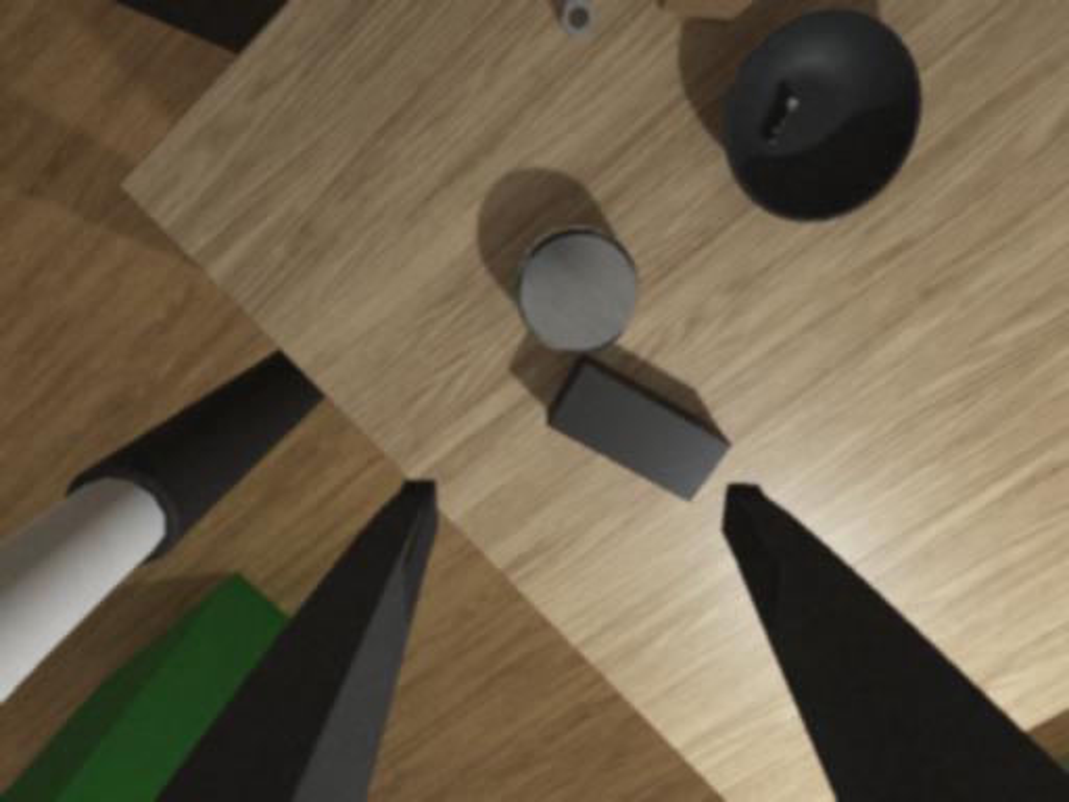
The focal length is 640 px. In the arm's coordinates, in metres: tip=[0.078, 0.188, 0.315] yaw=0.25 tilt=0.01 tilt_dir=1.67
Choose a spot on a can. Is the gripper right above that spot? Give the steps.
Can: at (577, 289)
Going straight down, the gripper lands at: (556, 305)
Error right in the picture ≈ 0.014 m
Error up in the picture ≈ 0.011 m
Picture right, in the arm's axes = (cos(yaw), sin(yaw)) = (cos(0.25), sin(0.25)) = (0.969, 0.247)
Picture up, in the arm's axes = (-sin(yaw), cos(yaw)) = (-0.247, 0.969)
Move = error right × picture right + error up × picture up = 0.014 × (0.969, 0.247) + 0.011 × (-0.247, 0.969) = (0.011, 0.014) m
New position = tip + move = (0.078, 0.188) + (0.011, 0.014) = (0.089, 0.202) m
Length of the move = √(0.011² + 0.014²) = 0.018 m
Lined up (within 0.02 m)? 0.018 < 0.02, so yes
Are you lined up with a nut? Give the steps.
Nut: at (589, 19)
Going straight down, the gripper lands at: (556, 305)
Error right in the picture ≈ 0.018 m
Error up in the picture ≈ 0.174 m
Picture right, in the arm's axes = (cos(yaw), sin(yaw)) = (cos(0.25), sin(0.25)) = (0.969, 0.247)
Picture up, in the arm's axes = (-sin(yaw), cos(yaw)) = (-0.247, 0.969)
Move = error right × picture right + error up × picture up = 0.018 × (0.969, 0.247) + 0.174 × (-0.247, 0.969) = (-0.026, 0.173) m
New position = tip + move = (0.078, 0.188) + (-0.026, 0.173) = (0.052, 0.361) m
Length of the move = √((-0.026)² + 0.173²) = 0.175 m
Lined up (within 0.02 m)? 0.175 ≥ 0.02, so no
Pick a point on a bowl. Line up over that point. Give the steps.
Bowl: at (832, 118)
Going straight down, the gripper lands at: (556, 305)
Error right in the picture ≈ 0.179 m
Error up in the picture ≈ 0.119 m
Picture right, in the arm's axes = (cos(yaw), sin(yaw)) = (cos(0.25), sin(0.25)) = (0.969, 0.247)
Picture up, in the arm's axes = (-sin(yaw), cos(yaw)) = (-0.247, 0.969)
Move = error right × picture right + error up × picture up = 0.179 × (0.969, 0.247) + 0.119 × (-0.247, 0.969) = (0.144, 0.160) m
New position = tip + move = (0.078, 0.188) + (0.144, 0.160) = (0.222, 0.348) m
Length of the move = √(0.144² + 0.160²) = 0.215 m
Lined up before the move (within 0.02 m)? 0.215 ≥ 0.02, so no
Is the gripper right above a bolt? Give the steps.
Bolt: at (781, 118)
Going straight down, the gripper lands at: (556, 305)
Error right in the picture ≈ 0.144 m
Error up in the picture ≈ 0.119 m
Picture right, in the arm's axes = (cos(yaw), sin(yaw)) = (cos(0.25), sin(0.25)) = (0.969, 0.247)
Picture up, in the arm's axes = (-sin(yaw), cos(yaw)) = (-0.247, 0.969)
Move = error right × picture right + error up × picture up = 0.144 × (0.969, 0.247) + 0.119 × (-0.247, 0.969) = (0.110, 0.151) m
New position = tip + move = (0.078, 0.188) + (0.110, 0.151) = (0.188, 0.339) m
Length of the move = √(0.110² + 0.151²) = 0.187 m
Lined up (within 0.02 m)? 0.187 ≥ 0.02, so no
